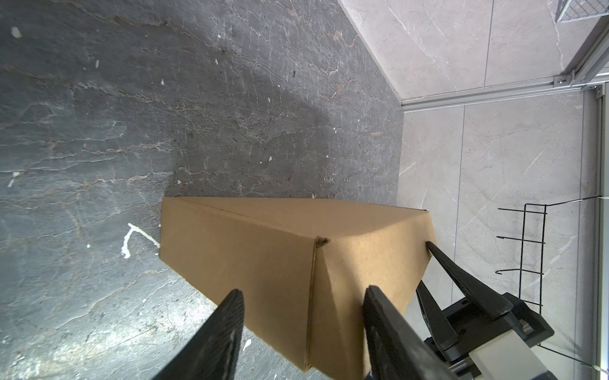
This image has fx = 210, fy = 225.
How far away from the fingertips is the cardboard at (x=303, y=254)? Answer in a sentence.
The gap from the gripper tips to the cardboard at (x=303, y=254) is around 1 inch.
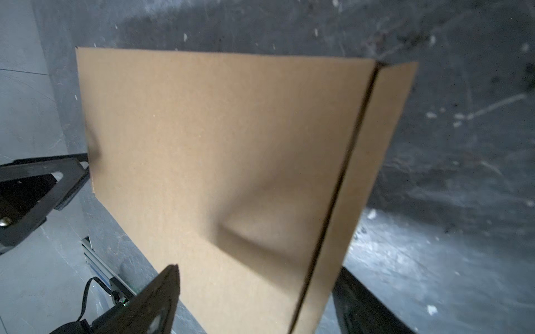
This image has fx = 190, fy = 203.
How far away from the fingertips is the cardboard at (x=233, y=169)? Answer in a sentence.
The gap from the gripper tips to the cardboard at (x=233, y=169) is around 2 inches.
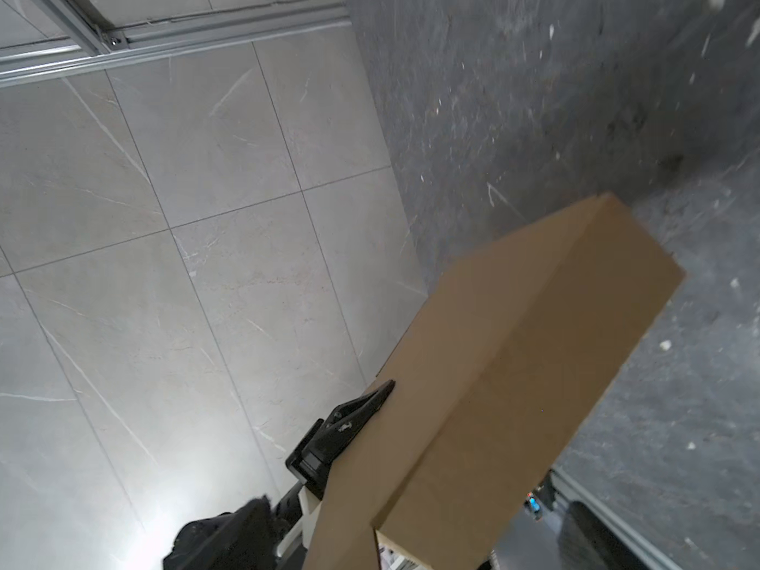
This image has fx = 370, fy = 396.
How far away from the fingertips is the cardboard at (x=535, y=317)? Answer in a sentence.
The gap from the gripper tips to the cardboard at (x=535, y=317) is around 3 inches.
